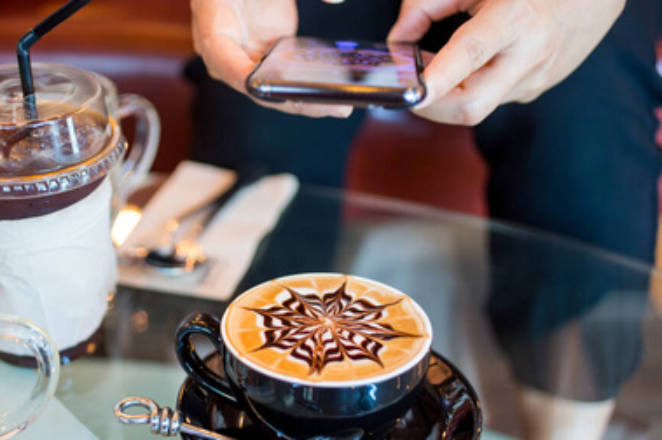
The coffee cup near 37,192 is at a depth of 632 millimeters.
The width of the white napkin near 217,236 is 87 millimeters.
